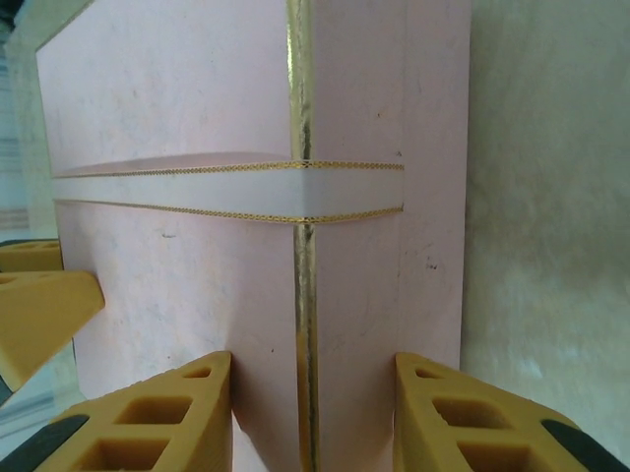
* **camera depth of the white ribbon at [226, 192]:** 0.078 m
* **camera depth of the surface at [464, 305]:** 0.127 m
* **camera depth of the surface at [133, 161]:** 0.108 m
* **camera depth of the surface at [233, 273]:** 0.081 m
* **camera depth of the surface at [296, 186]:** 0.064 m
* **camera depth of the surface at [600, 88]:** 0.095 m
